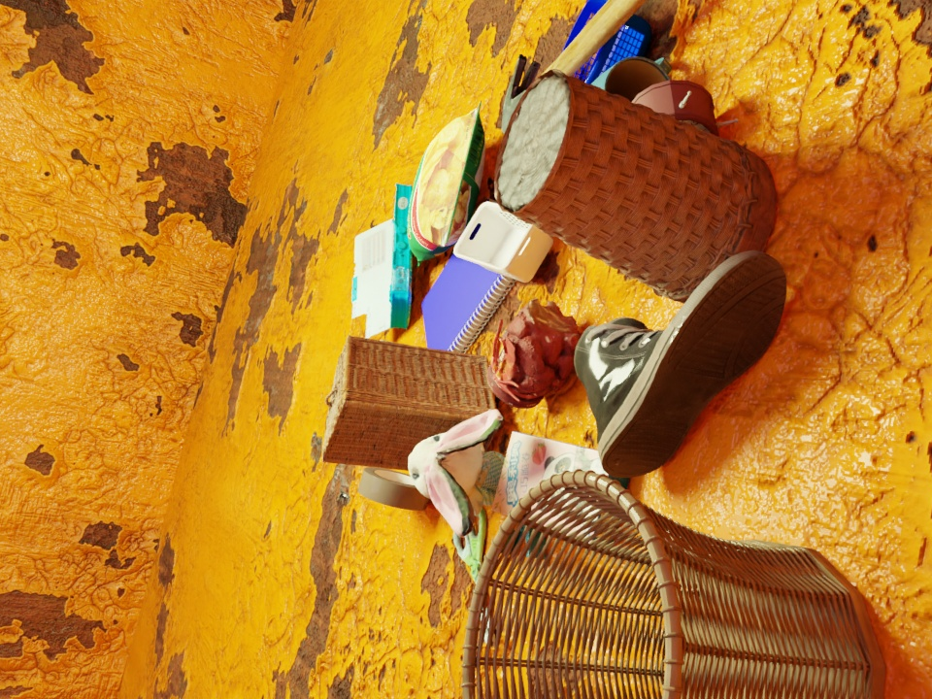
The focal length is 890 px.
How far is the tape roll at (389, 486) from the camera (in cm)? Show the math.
Edges: (359, 482), (429, 500)
Real size ≈ 9.5 cm
Apparent size = sqrt((429 - 359)^2 + (500 - 482)^2) = 72 px
Distance = focal length * real size / apparent size = 890 * 9.5 / 72 = 117.4 cm
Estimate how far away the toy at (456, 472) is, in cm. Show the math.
Edges: (492, 409), (455, 535)
Real size ≈ 14.3 cm
Apparent size = sqrt((492 - 455)^2 + (535 - 409)^2) = 131 px
Distance = focal length * real size / apparent size = 890 * 14.3 / 131 = 97.2 cm
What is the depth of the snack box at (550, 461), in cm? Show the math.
Edges: (500, 473), (606, 473)
Real size ≈ 10.5 cm
Apparent size = 606 - 500 = 106 px
Distance = focal length * real size / apparent size = 890 * 10.5 / 106 = 88.2 cm
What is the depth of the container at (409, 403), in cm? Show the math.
Edges: (328, 403), (495, 403)
Real size ≈ 20.1 cm
Apparent size = 495 - 328 = 167 px
Distance = focal length * real size / apparent size = 890 * 20.1 / 167 = 107.1 cm
